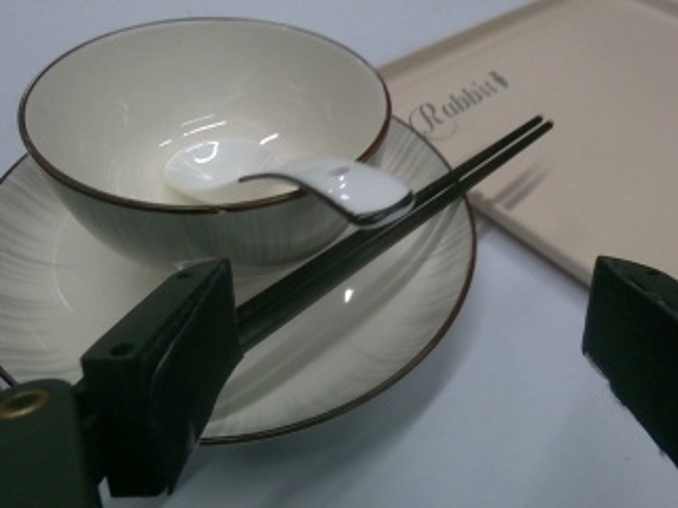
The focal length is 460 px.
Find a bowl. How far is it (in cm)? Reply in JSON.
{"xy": [170, 87], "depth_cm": 18.8}
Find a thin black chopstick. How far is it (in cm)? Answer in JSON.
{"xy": [278, 303], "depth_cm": 16.6}
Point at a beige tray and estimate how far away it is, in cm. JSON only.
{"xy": [664, 183], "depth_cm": 26.7}
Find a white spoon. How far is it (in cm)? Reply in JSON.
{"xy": [359, 189], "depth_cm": 10.9}
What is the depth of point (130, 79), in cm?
17.9
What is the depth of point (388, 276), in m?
0.193
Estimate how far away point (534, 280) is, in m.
0.212
